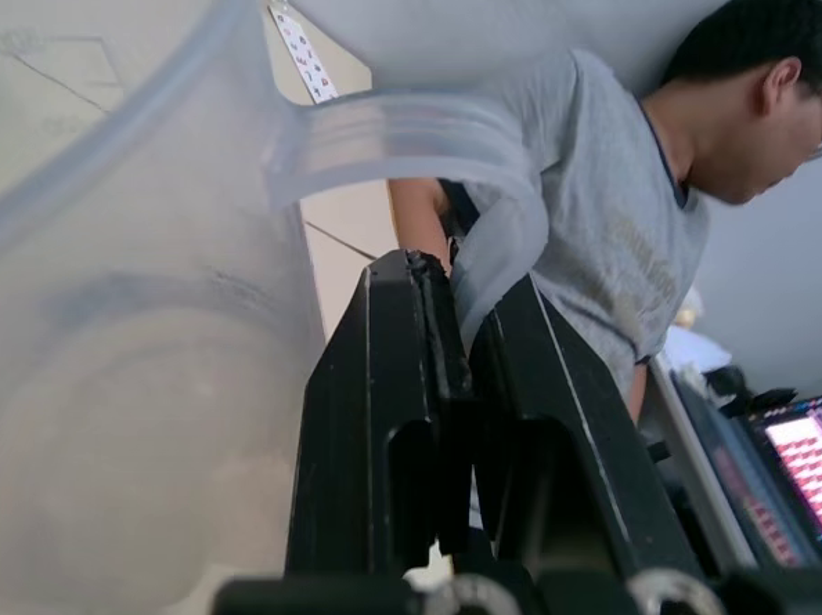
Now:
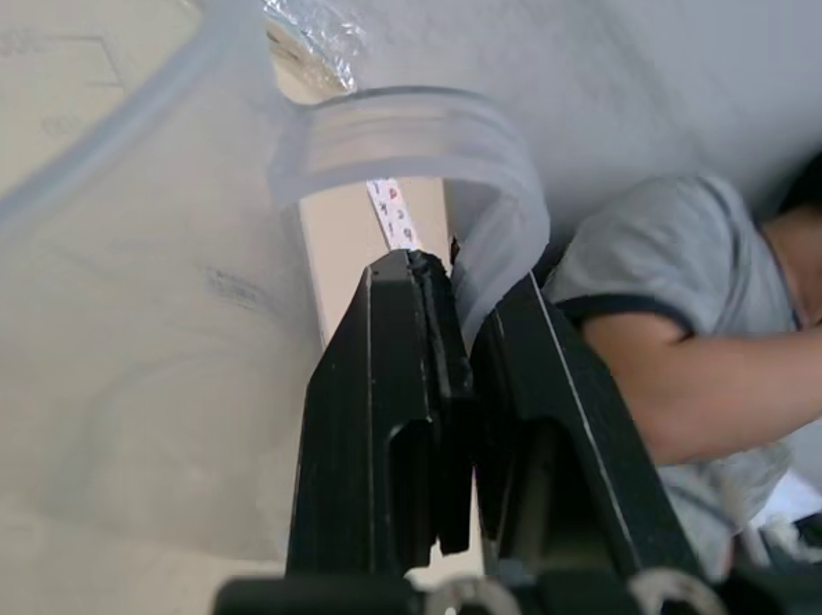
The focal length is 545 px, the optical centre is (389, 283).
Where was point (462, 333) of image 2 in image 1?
on the gripper
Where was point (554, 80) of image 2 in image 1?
out of view
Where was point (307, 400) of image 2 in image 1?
on the gripper
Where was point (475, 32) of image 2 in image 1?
out of view
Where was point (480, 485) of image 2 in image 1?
on the gripper
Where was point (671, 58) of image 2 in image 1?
out of view
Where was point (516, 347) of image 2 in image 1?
on the gripper
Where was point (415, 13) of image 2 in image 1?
out of view
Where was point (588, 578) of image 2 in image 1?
on the gripper
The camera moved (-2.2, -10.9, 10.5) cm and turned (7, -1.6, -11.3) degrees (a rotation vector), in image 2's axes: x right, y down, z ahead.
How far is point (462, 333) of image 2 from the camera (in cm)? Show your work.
Match in image 1: it moves with the camera, so can't triangulate
Depth by eye: about 6.8 cm
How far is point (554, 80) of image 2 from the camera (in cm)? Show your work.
Match in image 1: out of view, so can't triangulate
Depth by eye: about 61.6 cm
